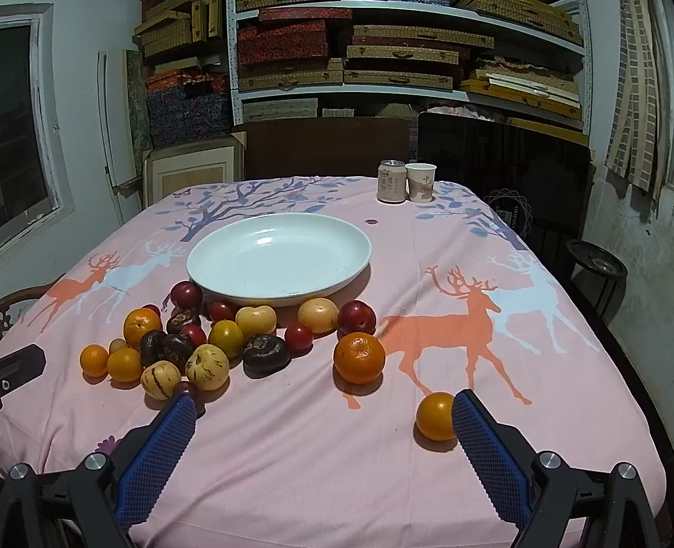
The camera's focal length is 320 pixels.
point column 498, row 457 camera depth ... 7 centimetres.
point column 546, row 404 depth value ... 23 centimetres.
distance from camera to point column 397, row 490 ... 18 centimetres.
closer one (point column 332, row 432, point column 521, row 283) ... Point column 332, row 432.
measured depth of point column 323, row 121 ... 145 centimetres.
